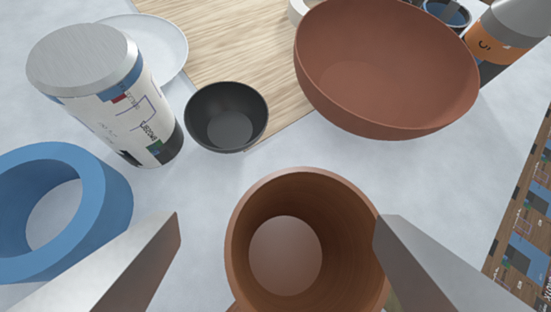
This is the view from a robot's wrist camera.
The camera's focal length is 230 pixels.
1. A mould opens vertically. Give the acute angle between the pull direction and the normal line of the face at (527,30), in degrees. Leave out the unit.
54
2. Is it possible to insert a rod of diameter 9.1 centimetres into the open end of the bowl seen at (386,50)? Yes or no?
yes
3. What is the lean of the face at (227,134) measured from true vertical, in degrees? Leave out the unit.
90
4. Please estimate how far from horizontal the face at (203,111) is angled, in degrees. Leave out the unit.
56
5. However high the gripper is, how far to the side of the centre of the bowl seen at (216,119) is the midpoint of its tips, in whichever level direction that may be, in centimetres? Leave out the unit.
13.4
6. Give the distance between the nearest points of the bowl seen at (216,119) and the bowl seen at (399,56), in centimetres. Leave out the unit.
4.1
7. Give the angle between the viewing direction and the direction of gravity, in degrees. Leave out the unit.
26
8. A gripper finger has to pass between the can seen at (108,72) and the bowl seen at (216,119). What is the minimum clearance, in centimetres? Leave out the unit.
0.9
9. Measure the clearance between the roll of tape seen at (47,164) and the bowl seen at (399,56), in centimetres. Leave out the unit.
19.7
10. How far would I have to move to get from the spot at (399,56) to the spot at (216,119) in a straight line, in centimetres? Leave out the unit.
26.4
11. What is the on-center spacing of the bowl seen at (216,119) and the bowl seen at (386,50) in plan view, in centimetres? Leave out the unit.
18.0
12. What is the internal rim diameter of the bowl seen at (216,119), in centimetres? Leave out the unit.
8.3
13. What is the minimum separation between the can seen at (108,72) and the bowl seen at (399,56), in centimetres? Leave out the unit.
13.1
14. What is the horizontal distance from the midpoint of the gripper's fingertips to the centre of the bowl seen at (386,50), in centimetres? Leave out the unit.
23.1
